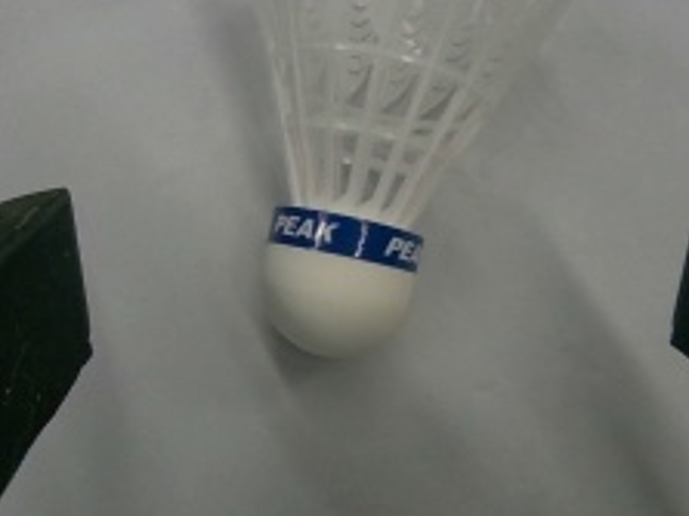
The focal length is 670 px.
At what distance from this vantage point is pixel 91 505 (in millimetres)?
118

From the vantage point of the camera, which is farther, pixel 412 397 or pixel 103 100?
pixel 103 100

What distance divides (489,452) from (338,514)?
0.092 feet

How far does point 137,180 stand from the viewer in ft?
0.451

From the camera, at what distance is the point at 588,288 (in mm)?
125

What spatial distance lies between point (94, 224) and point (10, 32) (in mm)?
55

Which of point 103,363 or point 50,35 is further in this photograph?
point 50,35

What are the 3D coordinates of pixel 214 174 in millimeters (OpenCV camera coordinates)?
(-27, -17, 137)

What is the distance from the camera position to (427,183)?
10.7 centimetres

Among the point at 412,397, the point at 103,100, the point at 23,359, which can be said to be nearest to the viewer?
the point at 23,359

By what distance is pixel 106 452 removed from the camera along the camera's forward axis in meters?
0.121

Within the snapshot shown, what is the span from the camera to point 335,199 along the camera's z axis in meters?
0.104

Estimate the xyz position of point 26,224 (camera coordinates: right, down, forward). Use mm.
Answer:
(-38, -4, 79)

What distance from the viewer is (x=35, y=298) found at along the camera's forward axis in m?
0.078

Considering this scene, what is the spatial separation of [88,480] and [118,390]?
0.053 feet

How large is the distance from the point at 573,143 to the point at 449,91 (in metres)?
0.043

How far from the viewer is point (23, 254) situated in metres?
0.076

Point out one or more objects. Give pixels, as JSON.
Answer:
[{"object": "blue band printed PEAK", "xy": [344, 245]}]
